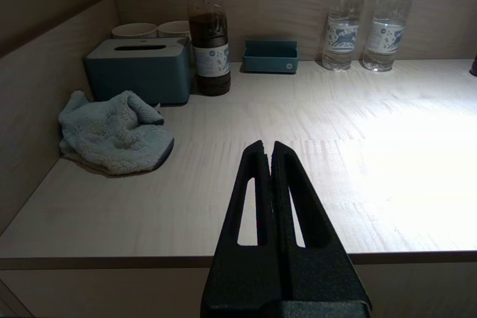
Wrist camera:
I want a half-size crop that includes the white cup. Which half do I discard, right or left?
right
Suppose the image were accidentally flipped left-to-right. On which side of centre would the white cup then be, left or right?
right
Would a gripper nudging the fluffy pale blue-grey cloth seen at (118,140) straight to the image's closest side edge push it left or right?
left
